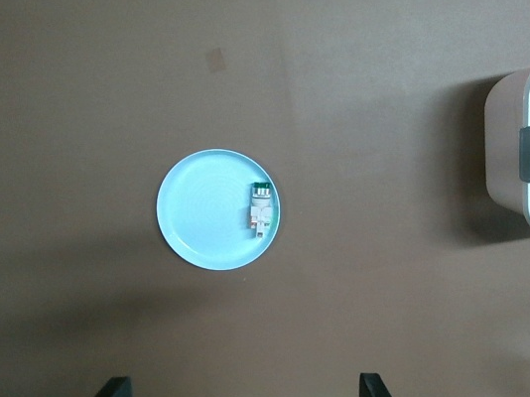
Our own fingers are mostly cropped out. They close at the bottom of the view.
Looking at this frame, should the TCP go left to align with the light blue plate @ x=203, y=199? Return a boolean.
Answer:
true
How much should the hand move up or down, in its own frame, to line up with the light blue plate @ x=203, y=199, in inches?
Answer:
Go 3.3 inches up.
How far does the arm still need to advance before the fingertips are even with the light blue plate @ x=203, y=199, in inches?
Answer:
Roughly 16.9 inches ahead of the tips.
